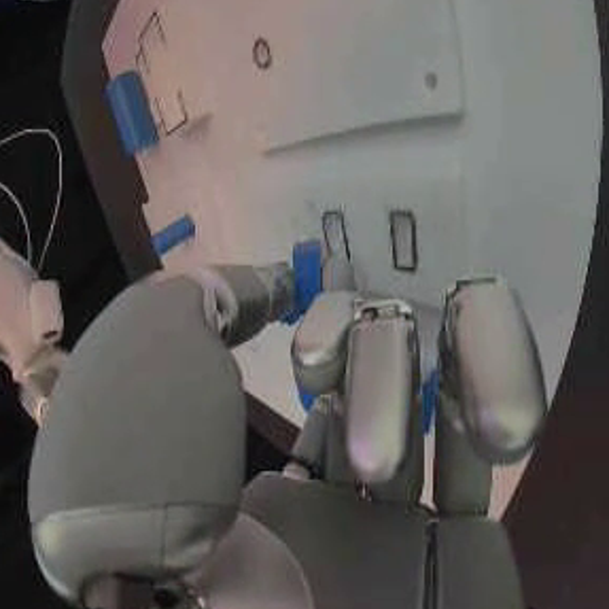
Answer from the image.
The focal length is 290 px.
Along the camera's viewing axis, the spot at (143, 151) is 25.8 cm out.
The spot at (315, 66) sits 10.9 cm from the camera.
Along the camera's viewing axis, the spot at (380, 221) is 12.8 cm out.
